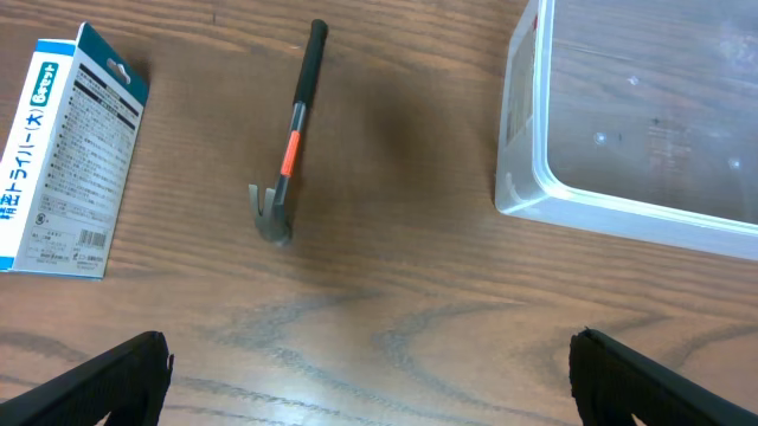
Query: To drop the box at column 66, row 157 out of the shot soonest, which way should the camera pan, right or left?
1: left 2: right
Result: 2
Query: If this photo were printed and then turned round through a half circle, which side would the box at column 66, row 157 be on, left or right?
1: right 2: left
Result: 1
